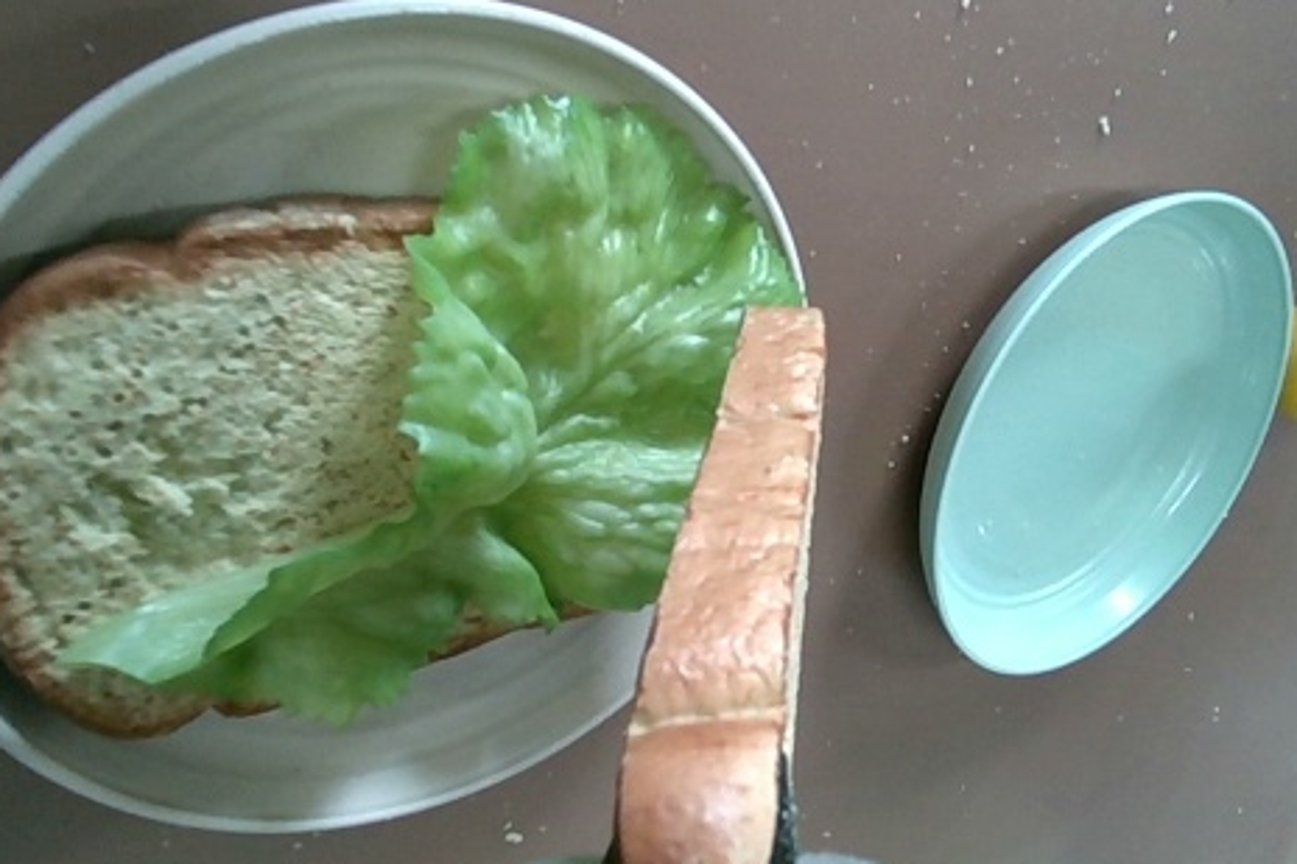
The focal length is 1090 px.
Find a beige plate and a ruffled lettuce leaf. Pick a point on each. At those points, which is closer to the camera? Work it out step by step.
Beige plate: at (46, 222), depth ≈ 18.9 cm
Ruffled lettuce leaf: at (577, 334), depth ≈ 24.5 cm
Compare the depths: 18.9 < 24.5
Closer to the camera: beige plate
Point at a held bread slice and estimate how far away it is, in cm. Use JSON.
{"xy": [730, 591], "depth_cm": 14.3}
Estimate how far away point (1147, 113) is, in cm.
38.6
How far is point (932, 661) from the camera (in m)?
0.446
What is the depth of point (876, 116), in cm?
31.3
